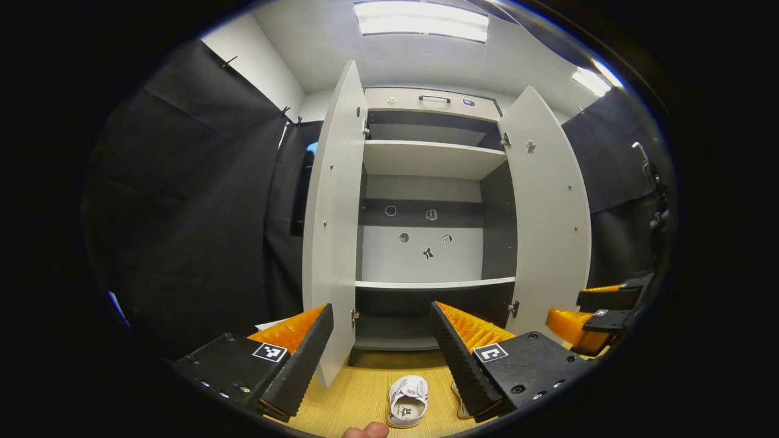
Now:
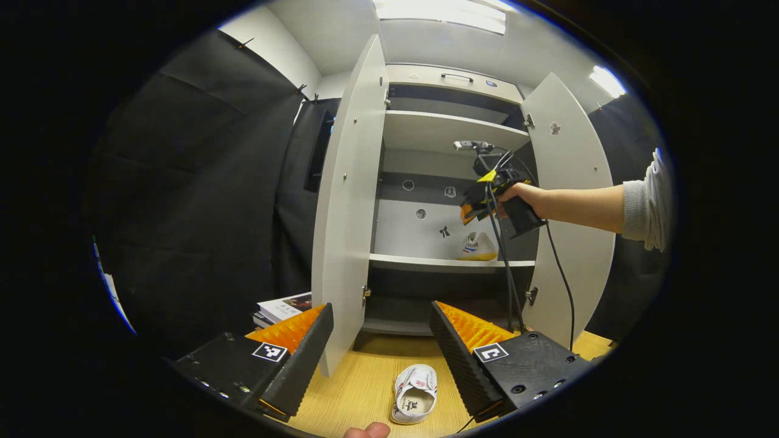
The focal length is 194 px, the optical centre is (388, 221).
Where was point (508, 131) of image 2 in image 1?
[484, 152]
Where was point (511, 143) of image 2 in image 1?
[488, 164]
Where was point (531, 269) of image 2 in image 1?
[512, 284]
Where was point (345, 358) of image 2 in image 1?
[341, 372]
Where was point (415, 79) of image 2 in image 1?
[393, 104]
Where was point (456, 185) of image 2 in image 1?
[437, 208]
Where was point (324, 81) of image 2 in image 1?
[308, 101]
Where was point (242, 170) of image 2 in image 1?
[231, 198]
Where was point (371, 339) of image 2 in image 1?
[364, 355]
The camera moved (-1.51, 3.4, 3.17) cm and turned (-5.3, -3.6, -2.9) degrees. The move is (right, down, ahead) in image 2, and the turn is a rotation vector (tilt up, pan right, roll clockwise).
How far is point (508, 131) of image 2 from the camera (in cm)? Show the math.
Match in image 1: (484, 152)
Lens distortion: too large to triangulate
Depth by eye ≈ 42.0 cm
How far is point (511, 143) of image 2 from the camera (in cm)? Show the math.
Match in image 1: (488, 164)
Lens distortion: too large to triangulate
Depth by eye ≈ 48.6 cm
